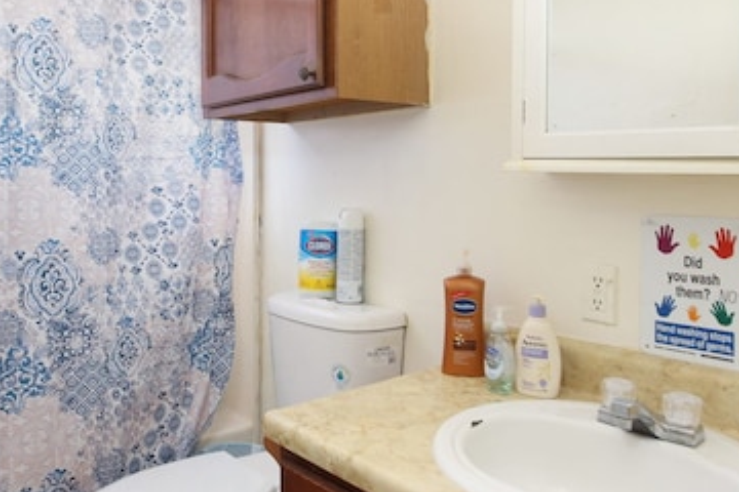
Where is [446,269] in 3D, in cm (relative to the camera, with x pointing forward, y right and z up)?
(141, 16, -5)

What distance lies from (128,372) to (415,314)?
91cm

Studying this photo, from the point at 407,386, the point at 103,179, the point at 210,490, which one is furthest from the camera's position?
the point at 103,179

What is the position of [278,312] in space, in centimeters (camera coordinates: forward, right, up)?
(160, -24, -17)

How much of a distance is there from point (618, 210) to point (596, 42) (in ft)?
0.95

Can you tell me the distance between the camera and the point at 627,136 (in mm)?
997

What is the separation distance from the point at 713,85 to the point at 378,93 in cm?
59

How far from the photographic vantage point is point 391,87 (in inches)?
51.6

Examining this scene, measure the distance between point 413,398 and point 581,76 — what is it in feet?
2.04

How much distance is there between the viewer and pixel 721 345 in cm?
105

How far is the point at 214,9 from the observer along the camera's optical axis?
150cm

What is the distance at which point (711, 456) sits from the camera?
3.05ft

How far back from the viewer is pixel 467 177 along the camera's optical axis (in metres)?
1.35

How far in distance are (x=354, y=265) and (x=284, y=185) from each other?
0.46 metres

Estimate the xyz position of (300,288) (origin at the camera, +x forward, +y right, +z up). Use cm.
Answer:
(167, -19, -11)

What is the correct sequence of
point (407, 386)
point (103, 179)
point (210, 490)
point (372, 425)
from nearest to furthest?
point (372, 425), point (407, 386), point (210, 490), point (103, 179)

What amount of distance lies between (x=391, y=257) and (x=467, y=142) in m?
0.35

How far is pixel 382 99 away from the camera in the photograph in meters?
1.30

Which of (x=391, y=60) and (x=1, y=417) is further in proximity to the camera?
(x=1, y=417)

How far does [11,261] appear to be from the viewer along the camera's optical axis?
157 cm

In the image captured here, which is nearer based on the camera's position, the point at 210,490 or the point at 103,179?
the point at 210,490

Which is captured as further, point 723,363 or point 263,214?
point 263,214

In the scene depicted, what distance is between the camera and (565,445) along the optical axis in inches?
41.1
